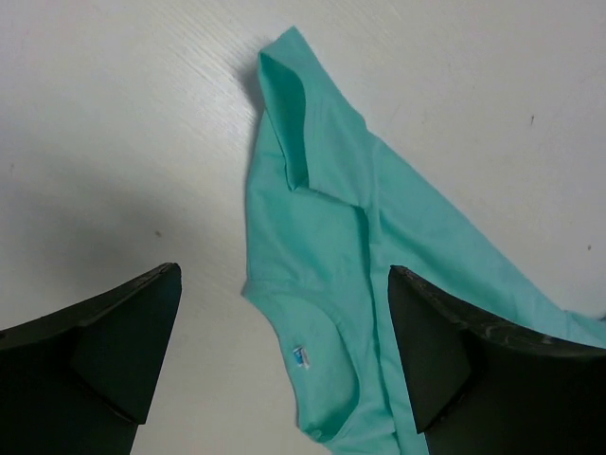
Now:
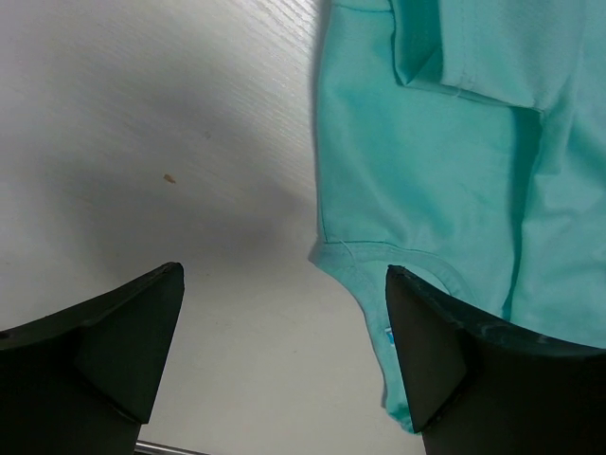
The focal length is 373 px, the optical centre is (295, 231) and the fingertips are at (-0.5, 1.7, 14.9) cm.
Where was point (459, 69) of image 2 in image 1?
[317, 181]
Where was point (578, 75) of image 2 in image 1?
[376, 192]
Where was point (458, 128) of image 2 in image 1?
[326, 215]
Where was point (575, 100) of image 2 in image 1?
[377, 203]
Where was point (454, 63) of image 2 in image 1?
[313, 180]
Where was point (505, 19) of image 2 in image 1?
[336, 162]
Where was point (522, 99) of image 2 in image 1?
[352, 200]
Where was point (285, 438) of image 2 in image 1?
out of view
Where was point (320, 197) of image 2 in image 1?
[248, 250]
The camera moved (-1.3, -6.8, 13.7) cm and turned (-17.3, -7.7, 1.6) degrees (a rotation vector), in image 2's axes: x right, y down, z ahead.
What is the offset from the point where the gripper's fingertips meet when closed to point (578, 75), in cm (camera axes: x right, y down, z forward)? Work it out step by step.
Same point in image 1: (376, 192)
Lens distortion: small
With the camera's turn undone = (376, 192) rotated by (17.3, 7.7, -1.6) degrees = (437, 63)
Parallax in x = 437 − 578 = -141 px
Pixels from centre = 437 − 295 = 142 px
Depth = (focal length × move right − pixels from centre × move ahead) / parallax = (373 × (-1.3) − 142 × 13.7) / (-141) = (-484.9 − 1945.4) / (-141) = -2430.3 / (-141) = 17.2 cm
Right of the camera ≈ 13.2 cm
Down from the camera ≈ -7.3 cm
Offset = (right, down, depth) − fingertips = (13.2, -7.3, 17.2) − (-0.5, 1.7, 14.9) = (13.7, -9.0, 2.3) cm
Would closing now pinch that exact spot? no
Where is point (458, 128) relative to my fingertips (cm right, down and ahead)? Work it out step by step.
Same point in image 1: (326, 215)
Lens distortion: small
With the camera's turn undone = (326, 215) rotated by (17.3, 7.7, -1.6) degrees = (379, 94)
Parallax in x = 379 − 458 = -79 px
Pixels from centre = 379 − 295 = 84 px
Depth = (focal length × move right − pixels from centre × move ahead) / parallax = (373 × (-1.3) − 84 × 13.7) / (-79) = (-484.9 − 1150.8) / (-79) = -1635.7 / (-79) = 20.7 cm
Right of the camera = (x − centre x) × depth / focal length = (458 − 295) × 20.7 / 373 = 9.0 cm
Down from the camera = (y − centre y) × depth / focal length = (128 − 231) × 20.7 / 373 = -5.7 cm
Offset = (right, down, depth) − fingertips = (9.0, -5.7, 20.7) − (-0.5, 1.7, 14.9) = (9.5, -7.4, 5.8) cm
Would closing now pinch that exact spot? no
